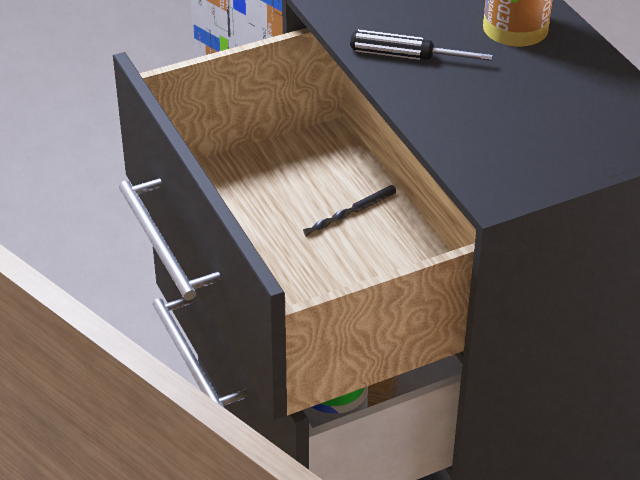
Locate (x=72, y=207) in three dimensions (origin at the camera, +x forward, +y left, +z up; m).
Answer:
(3.119, 0.523, 0.069)

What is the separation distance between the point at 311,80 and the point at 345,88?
0.040 meters

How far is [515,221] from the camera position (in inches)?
45.34

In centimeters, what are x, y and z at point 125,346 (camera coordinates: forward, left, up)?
(109.3, 14.4, -7.9)

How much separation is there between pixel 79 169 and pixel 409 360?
2085 mm

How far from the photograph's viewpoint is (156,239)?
4.077ft

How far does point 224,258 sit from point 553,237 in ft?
0.870

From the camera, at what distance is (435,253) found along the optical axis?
1341 millimetres

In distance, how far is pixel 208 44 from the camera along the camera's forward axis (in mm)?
3239

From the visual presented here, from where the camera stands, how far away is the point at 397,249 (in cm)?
134.4

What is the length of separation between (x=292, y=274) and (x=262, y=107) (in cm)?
19.8

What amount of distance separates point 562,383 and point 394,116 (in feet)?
0.960

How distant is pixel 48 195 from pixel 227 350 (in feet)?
6.167

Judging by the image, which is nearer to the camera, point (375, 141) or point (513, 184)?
point (513, 184)

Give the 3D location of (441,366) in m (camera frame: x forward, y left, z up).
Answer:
(1.447, -0.119, -0.124)

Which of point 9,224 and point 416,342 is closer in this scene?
point 416,342

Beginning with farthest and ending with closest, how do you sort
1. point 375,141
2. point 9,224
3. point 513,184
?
point 9,224 → point 375,141 → point 513,184

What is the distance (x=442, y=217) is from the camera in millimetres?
1339

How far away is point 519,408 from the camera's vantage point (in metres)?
1.321

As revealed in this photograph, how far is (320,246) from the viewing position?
1.347 metres

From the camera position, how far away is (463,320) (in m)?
1.229

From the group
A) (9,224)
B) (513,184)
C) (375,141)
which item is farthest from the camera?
(9,224)

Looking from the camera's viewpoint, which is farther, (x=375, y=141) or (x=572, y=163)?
(x=375, y=141)
